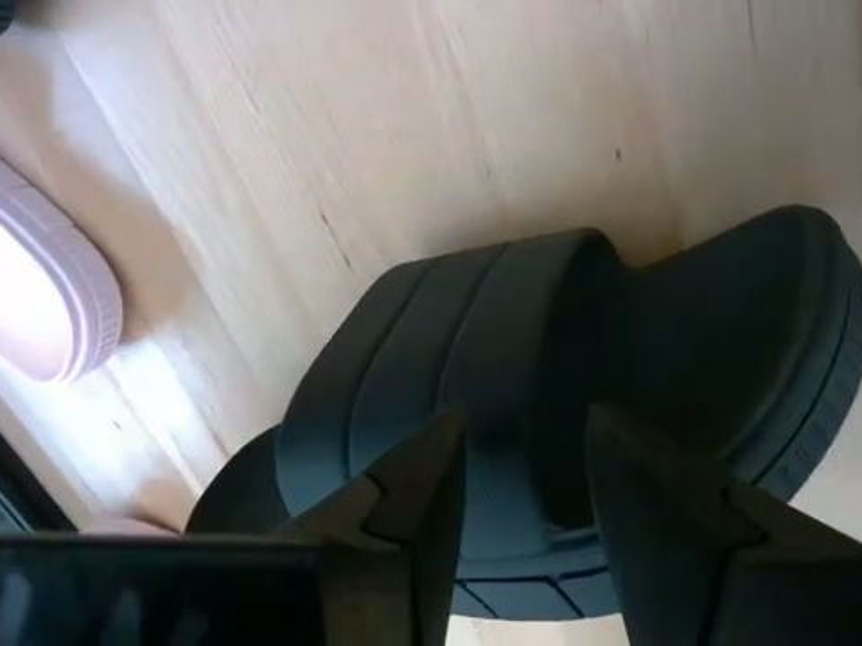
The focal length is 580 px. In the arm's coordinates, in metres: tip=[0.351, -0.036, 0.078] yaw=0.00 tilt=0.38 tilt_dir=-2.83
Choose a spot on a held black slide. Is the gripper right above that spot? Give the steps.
Held black slide: at (665, 361)
Going straight down, the gripper lands at: (526, 430)
Offset right in the picture ≈ 0.023 m
Offset up in the picture ≈ 0.007 m
Picture right, in the arm's axes = (cos(yaw), sin(yaw)) = (cos(0.00), sin(0.00)) = (1.000, 0.000)
Picture up, in the arm's axes = (-sin(yaw), cos(yaw)) = (0.000, 1.000)
Move = offset right · picture right + offset up · picture up = 0.023 · (1.000, 0.000) + 0.007 · (0.000, 1.000) = (0.023, 0.007) m
Target = tip + move = (0.351, -0.036) + (0.023, 0.007) = (0.374, -0.029) m
Length of the move = √(0.023² + 0.007²) = 0.024 m
Lined up (within 0.02 m)? 0.024 ≥ 0.02, so no
